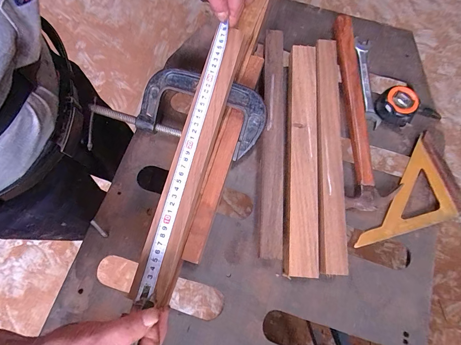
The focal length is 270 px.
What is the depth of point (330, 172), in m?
0.415
